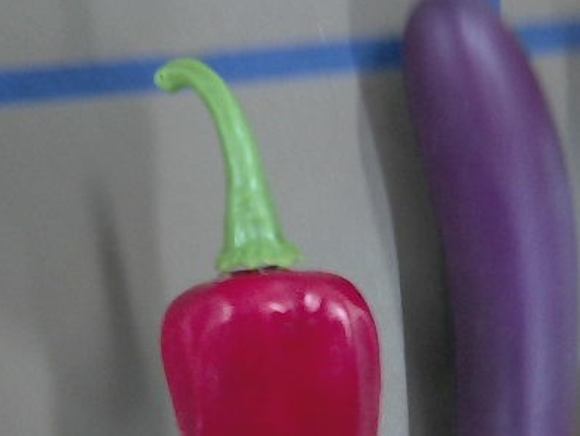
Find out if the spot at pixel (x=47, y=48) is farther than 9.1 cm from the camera yes
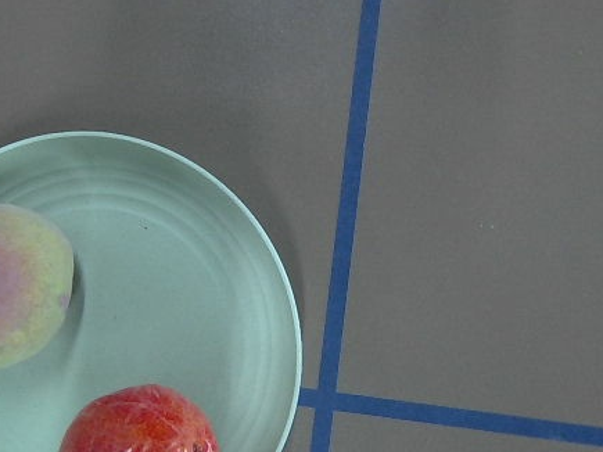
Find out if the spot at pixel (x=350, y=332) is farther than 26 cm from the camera yes
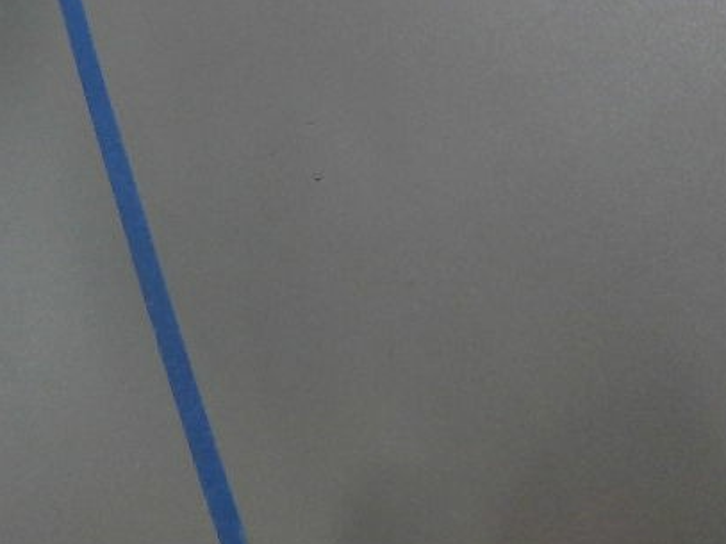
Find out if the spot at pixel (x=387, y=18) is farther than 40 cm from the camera no
